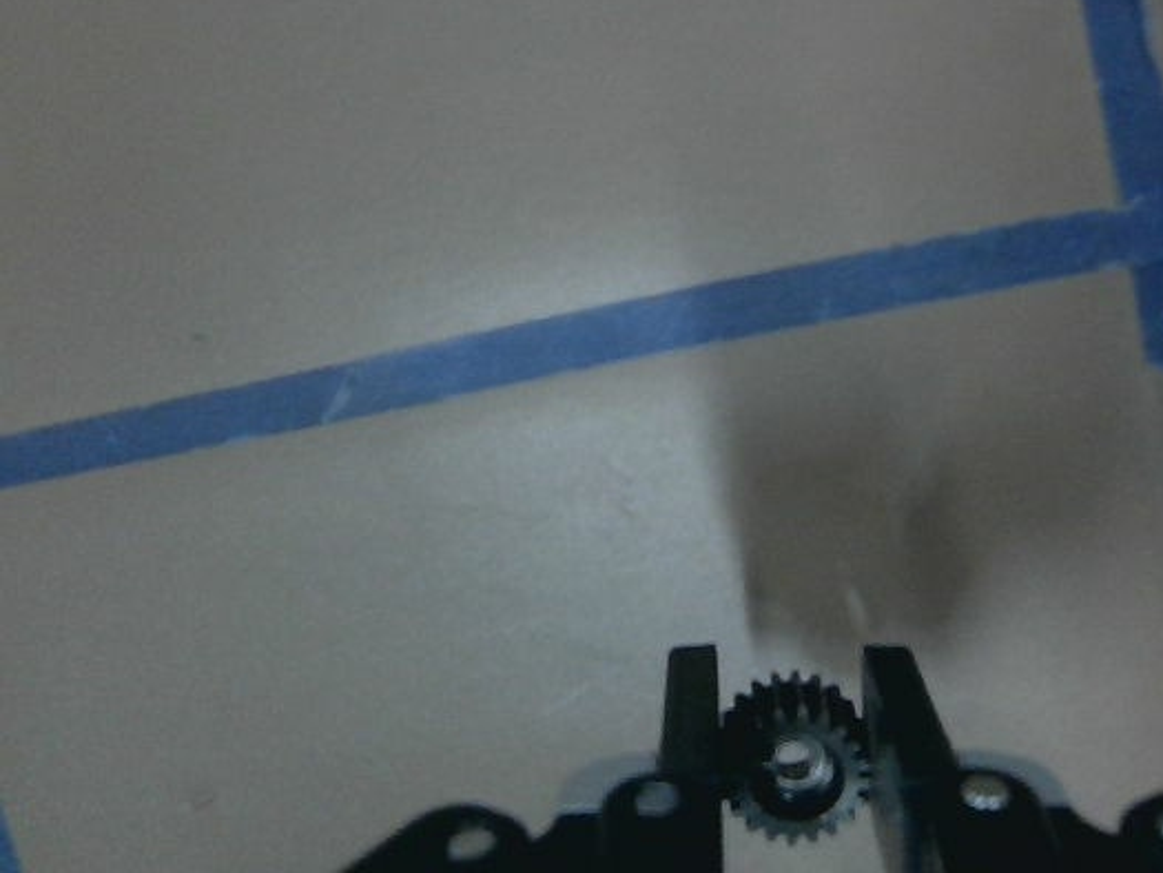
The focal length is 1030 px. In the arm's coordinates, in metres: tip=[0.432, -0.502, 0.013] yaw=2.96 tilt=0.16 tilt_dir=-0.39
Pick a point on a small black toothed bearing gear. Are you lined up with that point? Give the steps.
Small black toothed bearing gear: at (794, 734)
Going straight down, the gripper lands at: (789, 715)
Error right in the picture ≈ 0.002 m
Error up in the picture ≈ 0.005 m
Picture right, in the arm's axes = (cos(yaw), sin(yaw)) = (cos(2.96), sin(2.96)) = (-0.984, 0.181)
Picture up, in the arm's axes = (-sin(yaw), cos(yaw)) = (-0.181, -0.984)
Move = error right · picture right + error up · picture up = 0.002 · (-0.984, 0.181) + 0.005 · (-0.181, -0.984) = (-0.003, -0.005) m
Target = tip + move = (0.432, -0.502) + (-0.003, -0.005) = (0.429, -0.507) m
Distance to move = √((-0.003)² + (-0.005)²) = 0.006 m
Lined up (within 0.02 m)? 0.006 < 0.02, so yes
